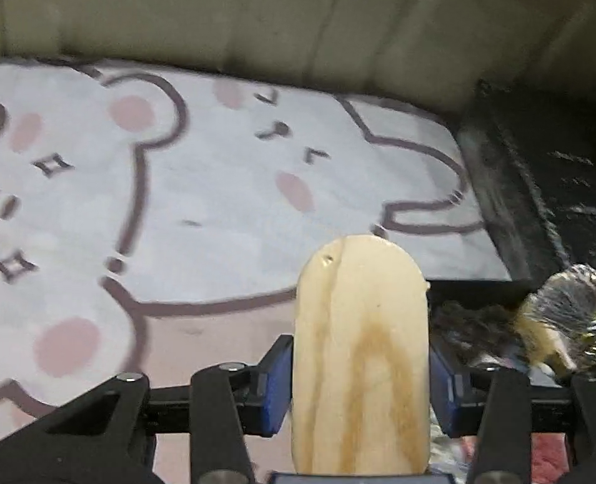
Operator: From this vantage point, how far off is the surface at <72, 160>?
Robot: ~36.8 centimetres
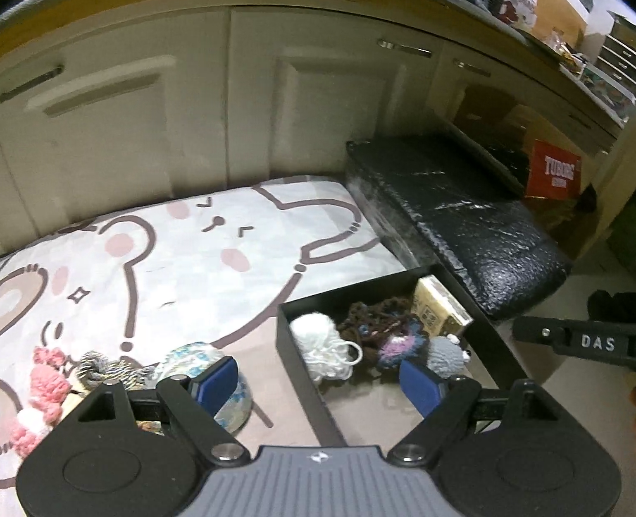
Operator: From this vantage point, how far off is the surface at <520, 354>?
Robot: ~54.6 centimetres
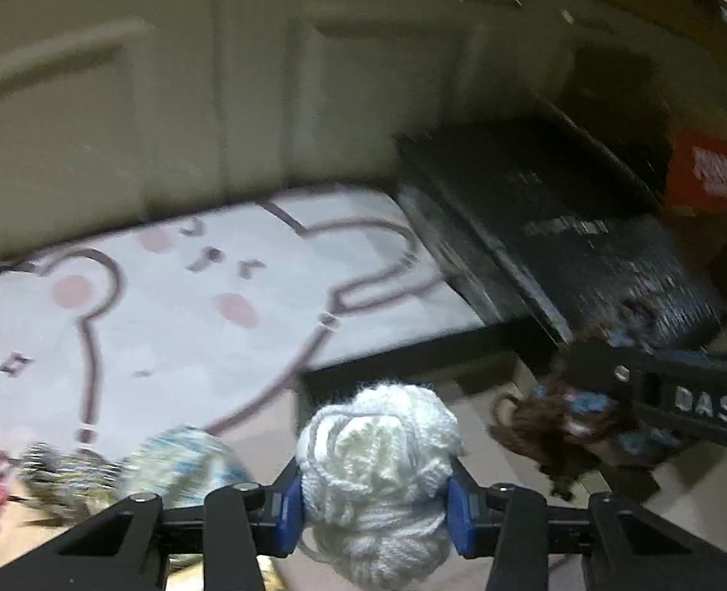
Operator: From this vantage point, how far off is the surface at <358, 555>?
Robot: ~12.0 centimetres
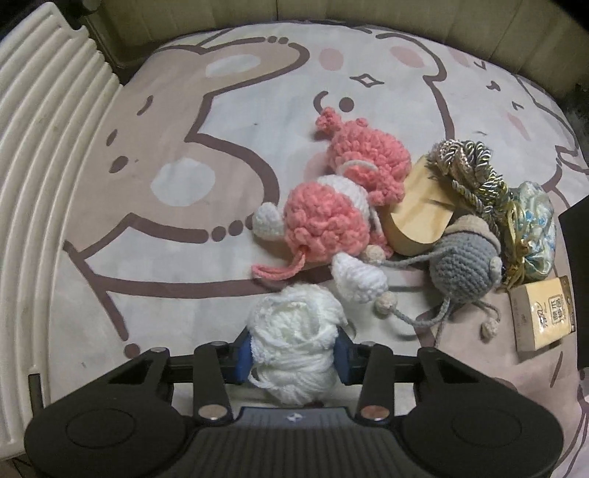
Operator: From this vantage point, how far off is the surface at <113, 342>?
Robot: ~18.3 centimetres
